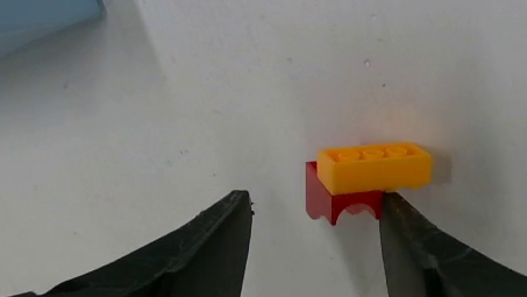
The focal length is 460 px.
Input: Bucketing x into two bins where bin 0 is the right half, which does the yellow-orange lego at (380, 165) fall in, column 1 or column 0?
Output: column 0
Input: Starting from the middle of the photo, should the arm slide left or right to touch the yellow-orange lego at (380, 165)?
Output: right
